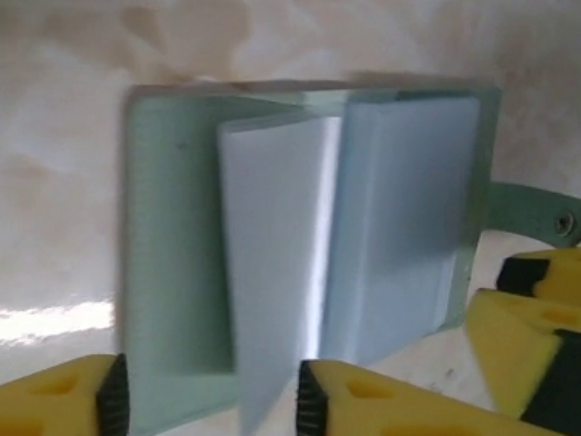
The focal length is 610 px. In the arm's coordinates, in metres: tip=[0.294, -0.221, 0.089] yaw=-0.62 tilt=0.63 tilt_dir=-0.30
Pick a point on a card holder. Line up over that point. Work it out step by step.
Card holder: at (176, 238)
Where the gripper would land: (43, 235)
Offset right in the picture ≈ 0.037 m
Offset up in the picture ≈ -0.008 m
Picture right, in the arm's axes = (cos(yaw), sin(yaw)) = (cos(-0.62), sin(-0.62)) = (0.814, -0.581)
Picture up, in the arm's axes = (-sin(yaw), cos(yaw)) = (0.581, 0.814)
Move = offset right · picture right + offset up · picture up = 0.037 · (0.814, -0.581) + (-0.008) · (0.581, 0.814) = (0.025, -0.028) m
Target = tip + move = (0.294, -0.221) + (0.025, -0.028) = (0.319, -0.249) m
Length of the move = √(0.025² + (-0.028)²) = 0.038 m
Lined up already (within 0.02 m)? 0.038 ≥ 0.02, so no
